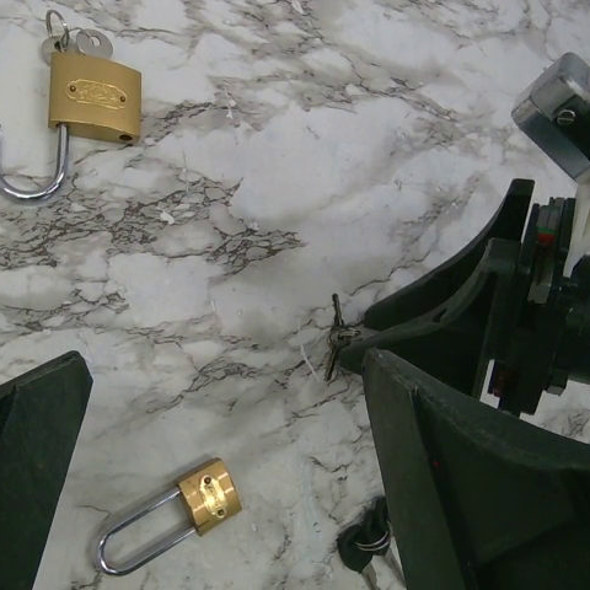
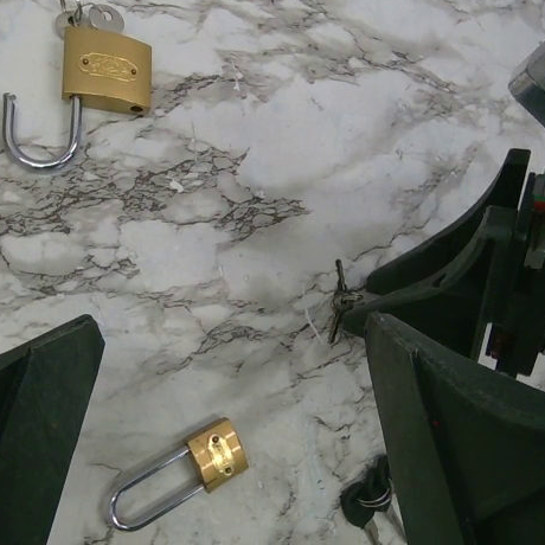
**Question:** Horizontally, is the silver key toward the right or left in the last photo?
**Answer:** Left

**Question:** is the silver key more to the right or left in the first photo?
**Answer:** Left

